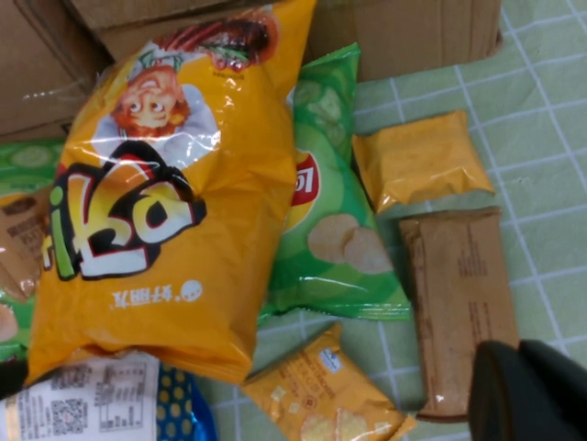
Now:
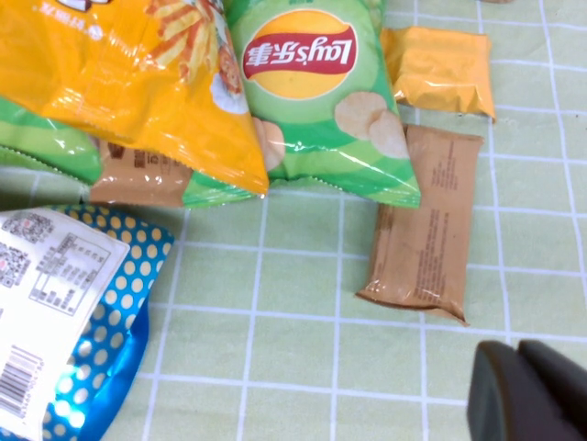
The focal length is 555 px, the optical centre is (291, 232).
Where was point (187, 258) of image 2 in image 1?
[245, 417]
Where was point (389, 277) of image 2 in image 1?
[445, 388]
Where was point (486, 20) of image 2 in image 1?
[469, 83]
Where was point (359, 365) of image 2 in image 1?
out of view
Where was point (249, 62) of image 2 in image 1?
hidden
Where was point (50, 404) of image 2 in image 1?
out of view
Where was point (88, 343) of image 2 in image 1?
out of view
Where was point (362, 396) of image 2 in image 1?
out of view
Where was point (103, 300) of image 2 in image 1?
out of view
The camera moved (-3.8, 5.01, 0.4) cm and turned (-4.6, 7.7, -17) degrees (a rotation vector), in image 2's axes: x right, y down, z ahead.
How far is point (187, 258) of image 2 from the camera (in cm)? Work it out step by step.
In image 1: (245, 417)
Lens distortion: small
Without the rotation = (245, 417) rotated by (4.6, -7.7, 17) degrees = (125, 341)
Shift in y = 341 - 258 = 83 px
Pixels from centre = 341 - 232 = 109 px
Depth = (focal length * move down - pixels from centre * move ahead) / shift = (555 * 5.01 - 109 * 0.4) / 83 = (2780.55 - 43.6) / 83 = 2736.95 / 83 = 33.0 cm
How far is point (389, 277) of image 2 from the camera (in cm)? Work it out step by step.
In image 1: (445, 388)
Lens distortion: small
Without the rotation = (445, 388) rotated by (4.6, -7.7, 17) degrees = (323, 364)
Shift in y = 364 - 277 = 87 px
Pixels from centre = 364 - 232 = 132 px
Depth = (focal length * move down - pixels from centre * move ahead) / shift = (555 * 5.01 - 132 * 0.4) / 87 = (2780.55 - 52.8) / 87 = 2727.75 / 87 = 31.4 cm
